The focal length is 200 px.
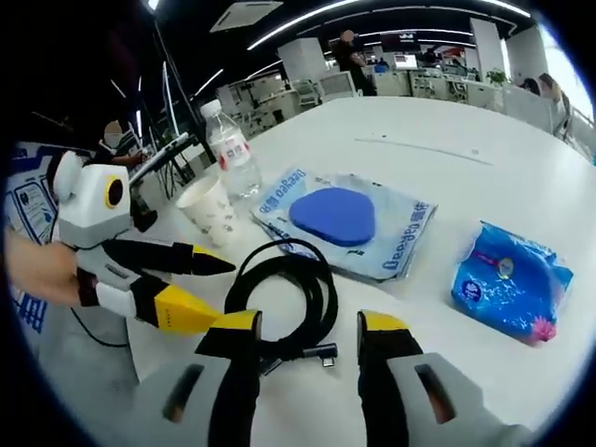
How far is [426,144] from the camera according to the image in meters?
0.299

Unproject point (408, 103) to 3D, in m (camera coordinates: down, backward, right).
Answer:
(-0.469, -0.567, 0.389)

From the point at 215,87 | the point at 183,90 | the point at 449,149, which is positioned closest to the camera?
the point at 449,149

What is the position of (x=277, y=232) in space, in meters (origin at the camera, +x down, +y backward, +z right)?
(0.007, -0.228, -0.034)

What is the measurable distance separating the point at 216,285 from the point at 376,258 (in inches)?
6.92

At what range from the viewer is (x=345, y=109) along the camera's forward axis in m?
0.654

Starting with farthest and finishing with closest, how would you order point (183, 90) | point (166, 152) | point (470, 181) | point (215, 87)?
1. point (215, 87)
2. point (183, 90)
3. point (166, 152)
4. point (470, 181)

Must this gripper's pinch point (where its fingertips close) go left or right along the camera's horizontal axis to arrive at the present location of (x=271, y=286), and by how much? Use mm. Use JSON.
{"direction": "left", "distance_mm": 45}

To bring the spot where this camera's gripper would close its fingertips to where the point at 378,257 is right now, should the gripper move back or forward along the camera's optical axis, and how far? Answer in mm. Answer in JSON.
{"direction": "forward", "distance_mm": 36}

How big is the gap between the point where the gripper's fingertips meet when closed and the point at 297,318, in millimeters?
38

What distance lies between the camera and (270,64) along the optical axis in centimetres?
393.5

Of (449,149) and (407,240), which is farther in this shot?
(449,149)

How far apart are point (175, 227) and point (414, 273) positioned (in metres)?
0.427

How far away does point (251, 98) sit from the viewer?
4.289 meters

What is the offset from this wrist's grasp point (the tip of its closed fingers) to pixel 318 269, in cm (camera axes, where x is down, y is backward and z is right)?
(-1.6, -4.7, 0.0)

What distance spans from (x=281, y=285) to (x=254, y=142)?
583mm

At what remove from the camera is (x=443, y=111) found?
446 mm

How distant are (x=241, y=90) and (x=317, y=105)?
8.452ft

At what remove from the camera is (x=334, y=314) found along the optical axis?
0.140 metres

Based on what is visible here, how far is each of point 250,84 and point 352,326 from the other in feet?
19.053

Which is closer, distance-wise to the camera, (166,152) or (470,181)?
(470,181)

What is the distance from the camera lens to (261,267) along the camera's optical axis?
0.634 feet

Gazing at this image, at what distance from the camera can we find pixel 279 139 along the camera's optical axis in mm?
558

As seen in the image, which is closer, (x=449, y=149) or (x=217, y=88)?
(x=449, y=149)

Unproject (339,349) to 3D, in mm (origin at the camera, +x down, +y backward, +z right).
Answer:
(91, -123, 24)

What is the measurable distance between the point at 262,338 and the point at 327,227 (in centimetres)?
12.7

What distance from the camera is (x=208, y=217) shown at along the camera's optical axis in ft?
0.700
